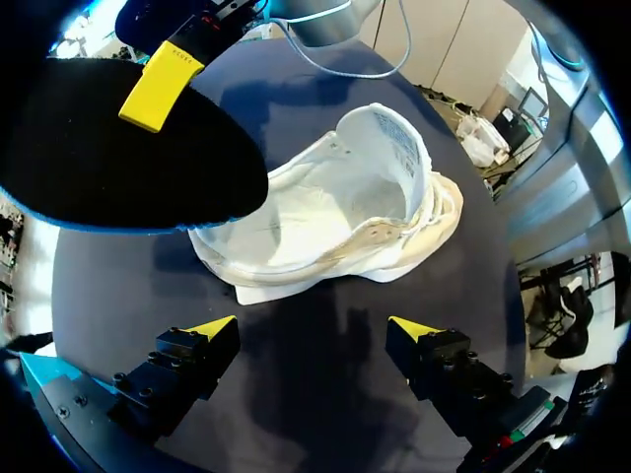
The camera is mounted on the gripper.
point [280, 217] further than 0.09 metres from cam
Yes
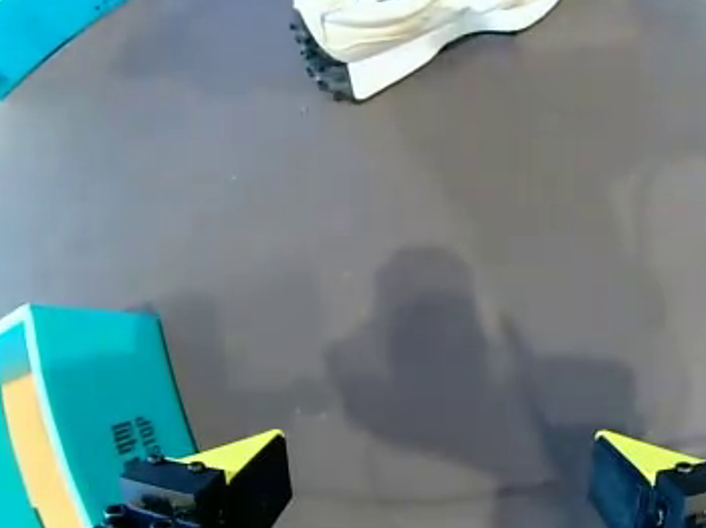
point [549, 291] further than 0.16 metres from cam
Yes
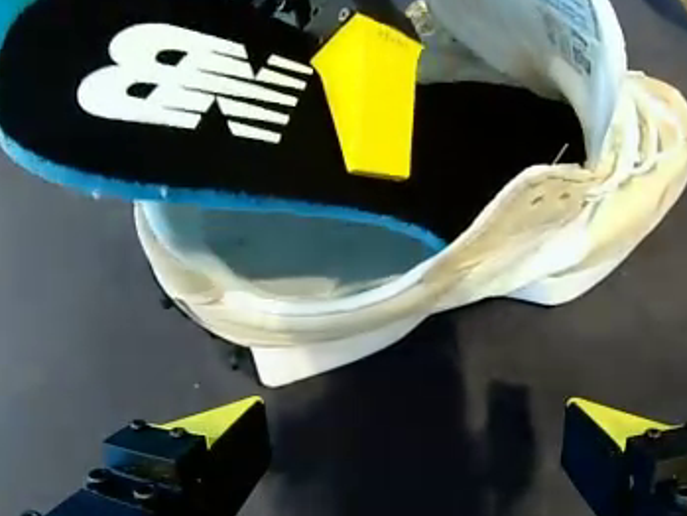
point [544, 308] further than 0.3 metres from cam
No
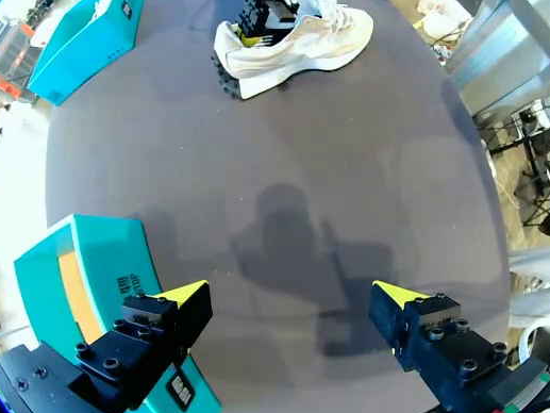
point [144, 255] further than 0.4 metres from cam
No
